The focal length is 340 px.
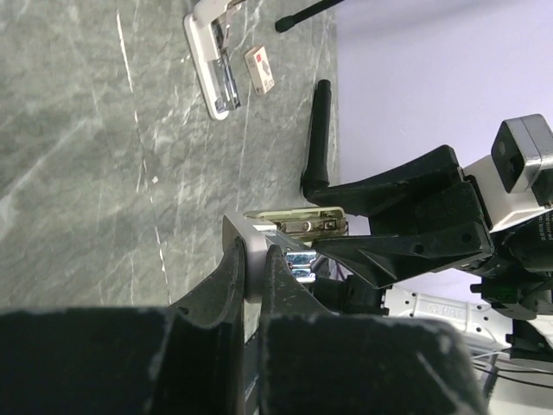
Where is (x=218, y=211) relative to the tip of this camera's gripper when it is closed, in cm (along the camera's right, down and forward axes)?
(-6.1, -1.6, 24.8)

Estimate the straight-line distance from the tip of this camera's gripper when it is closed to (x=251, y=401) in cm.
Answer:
6.8

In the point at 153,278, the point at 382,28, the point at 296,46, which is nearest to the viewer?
the point at 153,278

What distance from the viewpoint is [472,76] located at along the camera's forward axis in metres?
0.695

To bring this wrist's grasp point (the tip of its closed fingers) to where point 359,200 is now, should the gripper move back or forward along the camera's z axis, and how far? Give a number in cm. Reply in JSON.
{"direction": "forward", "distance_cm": 14.3}

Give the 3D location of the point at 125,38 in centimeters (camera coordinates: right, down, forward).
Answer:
(-12.1, -13.8, 27.1)

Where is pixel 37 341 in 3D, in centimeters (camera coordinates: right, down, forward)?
(-2.3, 1.3, 3.2)

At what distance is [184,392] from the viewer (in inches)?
1.63

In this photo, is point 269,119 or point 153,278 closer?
point 153,278

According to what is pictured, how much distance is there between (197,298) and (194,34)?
0.316m

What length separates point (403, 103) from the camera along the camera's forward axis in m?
0.767

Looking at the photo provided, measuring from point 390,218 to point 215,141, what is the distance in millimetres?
209

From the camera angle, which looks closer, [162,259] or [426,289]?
[162,259]

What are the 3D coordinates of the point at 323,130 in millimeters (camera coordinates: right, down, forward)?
(89, -144, 621)

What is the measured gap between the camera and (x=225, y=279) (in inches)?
3.90

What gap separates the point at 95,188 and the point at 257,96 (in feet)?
0.894

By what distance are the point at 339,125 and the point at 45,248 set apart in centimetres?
70.0

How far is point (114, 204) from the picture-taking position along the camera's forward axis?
0.889 feet

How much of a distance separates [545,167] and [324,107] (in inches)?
18.17

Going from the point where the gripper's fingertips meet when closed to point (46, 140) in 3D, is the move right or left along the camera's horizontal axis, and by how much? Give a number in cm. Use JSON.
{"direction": "left", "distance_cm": 14.6}

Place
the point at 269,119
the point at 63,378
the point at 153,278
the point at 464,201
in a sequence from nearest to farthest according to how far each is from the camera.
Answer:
the point at 63,378 → the point at 464,201 → the point at 153,278 → the point at 269,119

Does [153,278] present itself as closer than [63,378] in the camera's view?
No

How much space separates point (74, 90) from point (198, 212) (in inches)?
6.55

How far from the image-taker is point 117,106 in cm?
26.8

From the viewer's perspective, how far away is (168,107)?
0.316 metres

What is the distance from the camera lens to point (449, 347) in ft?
0.105

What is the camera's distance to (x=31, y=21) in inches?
8.26
